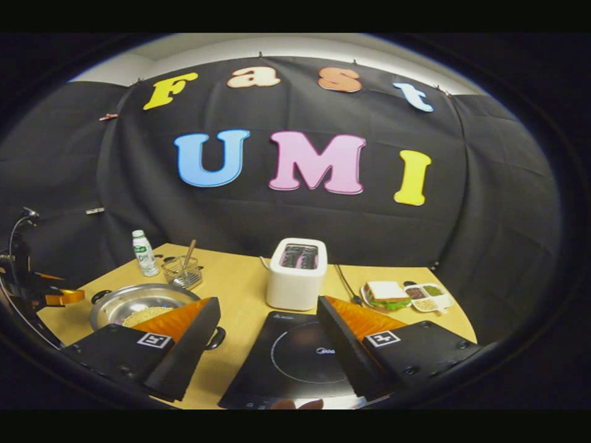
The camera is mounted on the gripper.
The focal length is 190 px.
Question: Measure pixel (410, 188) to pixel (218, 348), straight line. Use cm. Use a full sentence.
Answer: The distance separating pixel (410, 188) and pixel (218, 348) is roughly 89.6 cm.

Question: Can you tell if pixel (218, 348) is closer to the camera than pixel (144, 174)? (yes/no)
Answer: yes

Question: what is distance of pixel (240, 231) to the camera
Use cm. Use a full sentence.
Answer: Pixel (240, 231) appears at a camera distance of 80.2 cm.

